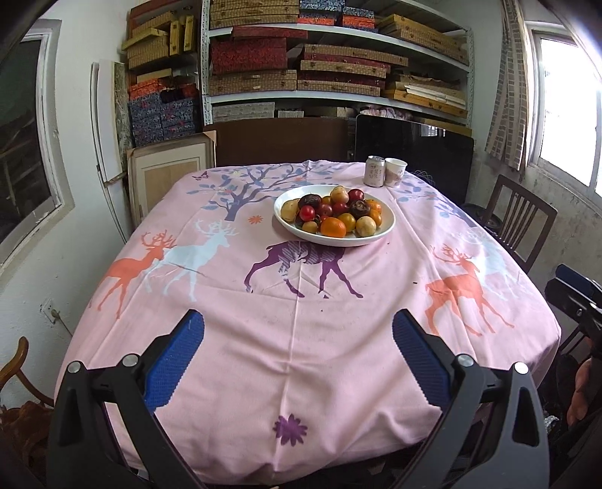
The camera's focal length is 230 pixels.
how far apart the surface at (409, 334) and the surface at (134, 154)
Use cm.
172.0 cm.

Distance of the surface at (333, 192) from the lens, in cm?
47.8 cm.

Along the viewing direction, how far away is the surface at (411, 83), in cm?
115.3 cm.

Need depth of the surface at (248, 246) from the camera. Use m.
0.423 m.

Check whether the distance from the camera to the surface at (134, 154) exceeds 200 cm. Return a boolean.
False

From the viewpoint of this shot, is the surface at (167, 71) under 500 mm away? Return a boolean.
False

